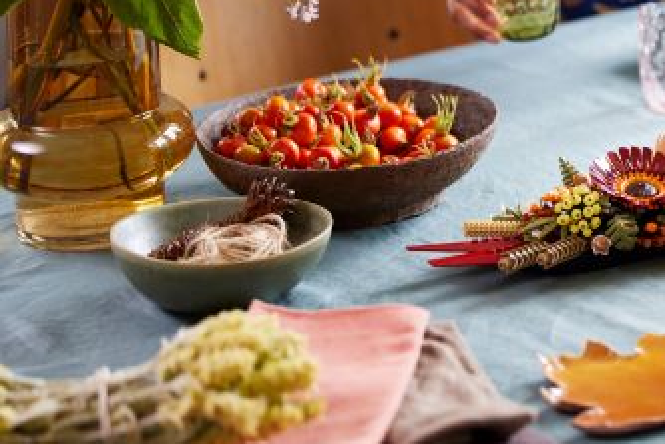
Between the wooden bowl seen at column 365, row 182 and pixel column 88, row 60, how far is it, in m? Tell me briefly. Answer: 0.24 metres or so.
Range to the wooden bowl seen at column 365, row 182, in m? Answer in a sentence. Answer: That's 1.93 metres.
distance from pixel column 373, row 188 to pixel column 92, row 198, in m? Tell me briefly. Answer: About 0.23 metres.
What distance separates pixel column 373, row 188 from the camera, in m? Tell me briefly. Answer: Looks like 1.93 metres.
Tell me the distance from the camera to pixel column 110, row 140. Measure in m. Tell me briefly. Answer: Somewhere near 1.94 metres.
depth of pixel column 92, row 198
Measure in m. Tell me briefly. Answer: 1.94 metres or so.
